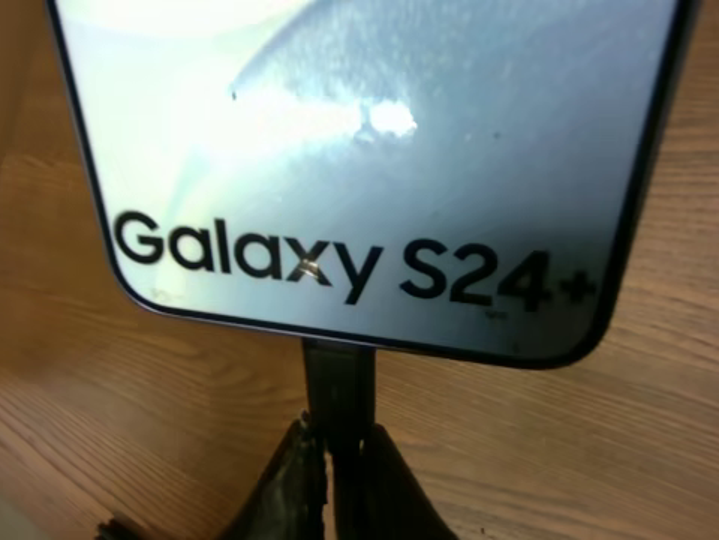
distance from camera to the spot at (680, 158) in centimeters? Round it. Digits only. 35
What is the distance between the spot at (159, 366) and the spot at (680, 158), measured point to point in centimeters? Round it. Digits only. 51
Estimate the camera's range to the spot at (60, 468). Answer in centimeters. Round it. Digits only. 56
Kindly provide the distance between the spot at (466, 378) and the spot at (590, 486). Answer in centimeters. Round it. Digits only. 11
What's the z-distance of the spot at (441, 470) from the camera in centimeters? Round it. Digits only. 39
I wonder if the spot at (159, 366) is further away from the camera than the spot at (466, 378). Yes
